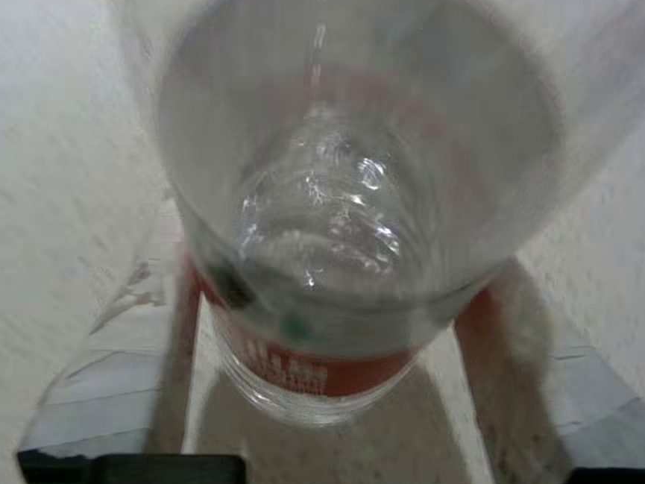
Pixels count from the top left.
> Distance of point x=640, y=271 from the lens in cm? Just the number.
19.1
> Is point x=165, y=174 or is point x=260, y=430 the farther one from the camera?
point x=165, y=174
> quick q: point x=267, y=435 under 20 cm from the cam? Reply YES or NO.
YES
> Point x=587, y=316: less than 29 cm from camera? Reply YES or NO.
YES
